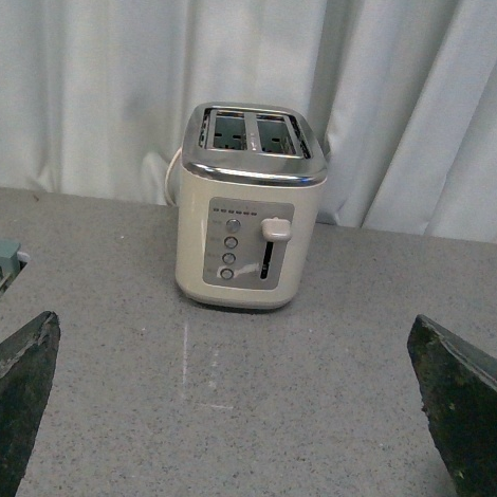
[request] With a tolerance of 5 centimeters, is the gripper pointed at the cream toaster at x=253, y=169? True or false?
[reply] False.
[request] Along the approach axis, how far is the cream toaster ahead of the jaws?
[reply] 30.7 centimeters.
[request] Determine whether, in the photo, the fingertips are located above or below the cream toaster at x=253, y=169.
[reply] Below.
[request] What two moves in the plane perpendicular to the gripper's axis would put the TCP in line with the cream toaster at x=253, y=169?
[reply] Right: 4.9 centimeters, down: 6.8 centimeters.
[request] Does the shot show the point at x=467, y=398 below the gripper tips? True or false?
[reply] True.
